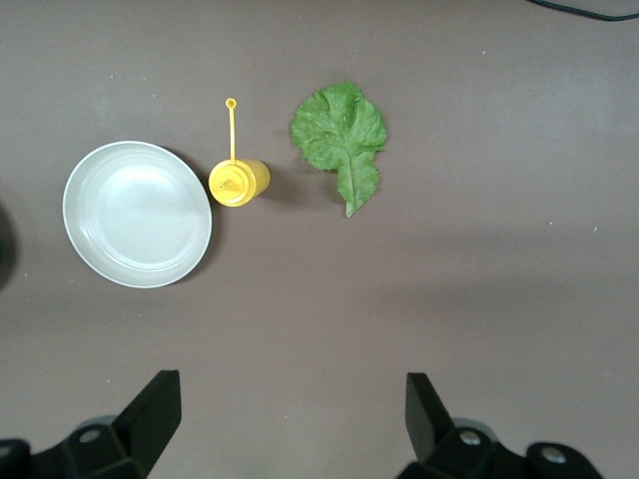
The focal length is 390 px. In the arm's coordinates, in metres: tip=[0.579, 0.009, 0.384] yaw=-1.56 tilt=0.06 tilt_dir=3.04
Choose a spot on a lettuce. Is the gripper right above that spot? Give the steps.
Lettuce: at (339, 137)
Where the gripper would land: (313, 235)
Gap right in the picture ≈ 0.036 m
Gap up in the picture ≈ 0.133 m
Picture right, in the arm's axes = (cos(yaw), sin(yaw)) = (cos(-1.56), sin(-1.56)) = (0.011, -1.000)
Picture up, in the arm's axes = (-sin(yaw), cos(yaw)) = (1.000, 0.011)
Move = gap right · picture right + gap up · picture up = 0.036 · (0.011, -1.000) + 0.133 · (1.000, 0.011) = (0.133, -0.035) m
Goal = tip + move = (0.579, 0.009) + (0.133, -0.035) = (0.712, -0.026) m
Length of the move = √(0.133² + (-0.035)²) = 0.138 m
Lined up (within 0.02 m)? 0.138 ≥ 0.02, so no
